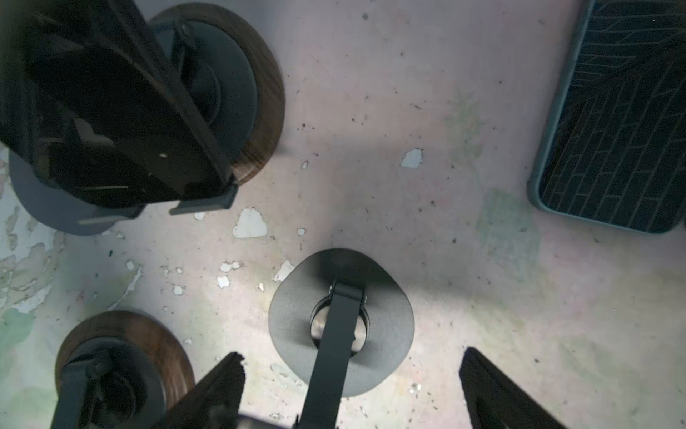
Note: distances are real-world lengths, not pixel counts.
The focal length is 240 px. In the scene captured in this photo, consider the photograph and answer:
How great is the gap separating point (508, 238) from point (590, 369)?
86 mm

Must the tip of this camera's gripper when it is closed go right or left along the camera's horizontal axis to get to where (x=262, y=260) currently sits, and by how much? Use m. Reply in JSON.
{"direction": "left", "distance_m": 0.051}

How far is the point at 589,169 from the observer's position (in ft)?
0.393

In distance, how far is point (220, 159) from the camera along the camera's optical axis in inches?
3.55

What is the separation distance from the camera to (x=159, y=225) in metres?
0.148

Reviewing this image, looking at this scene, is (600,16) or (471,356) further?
(600,16)

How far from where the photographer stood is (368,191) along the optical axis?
0.446ft

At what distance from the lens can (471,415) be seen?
0.083m

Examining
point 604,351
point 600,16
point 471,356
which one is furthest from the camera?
point 604,351

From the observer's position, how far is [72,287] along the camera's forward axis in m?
0.158

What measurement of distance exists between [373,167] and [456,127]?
1.88 inches

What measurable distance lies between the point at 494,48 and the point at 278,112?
0.382 ft

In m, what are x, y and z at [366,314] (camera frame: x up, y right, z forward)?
(-0.049, 0.011, 0.140)

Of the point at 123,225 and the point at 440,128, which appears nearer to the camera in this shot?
the point at 440,128

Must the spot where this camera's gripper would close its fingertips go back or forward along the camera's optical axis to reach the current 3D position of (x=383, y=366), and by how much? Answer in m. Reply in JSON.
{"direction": "forward", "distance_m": 0.050}

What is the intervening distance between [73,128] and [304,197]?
90mm

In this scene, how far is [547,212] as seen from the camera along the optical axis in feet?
0.423

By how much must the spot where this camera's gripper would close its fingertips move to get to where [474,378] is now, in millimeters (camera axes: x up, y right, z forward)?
(2, 43, -14)

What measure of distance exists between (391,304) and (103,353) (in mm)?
175

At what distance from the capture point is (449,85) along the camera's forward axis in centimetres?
12.7

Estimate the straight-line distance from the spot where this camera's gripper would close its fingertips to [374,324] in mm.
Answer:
50

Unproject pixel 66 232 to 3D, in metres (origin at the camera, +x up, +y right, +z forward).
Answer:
(-0.005, -0.179, 0.153)

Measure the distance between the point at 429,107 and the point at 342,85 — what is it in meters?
0.048

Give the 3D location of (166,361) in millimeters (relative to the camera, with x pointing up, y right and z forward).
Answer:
(-80, -114, 150)

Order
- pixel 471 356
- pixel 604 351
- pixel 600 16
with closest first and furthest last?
pixel 471 356
pixel 600 16
pixel 604 351

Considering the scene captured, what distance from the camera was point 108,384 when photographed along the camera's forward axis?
145 millimetres

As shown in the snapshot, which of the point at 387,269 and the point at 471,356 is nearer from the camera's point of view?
the point at 471,356
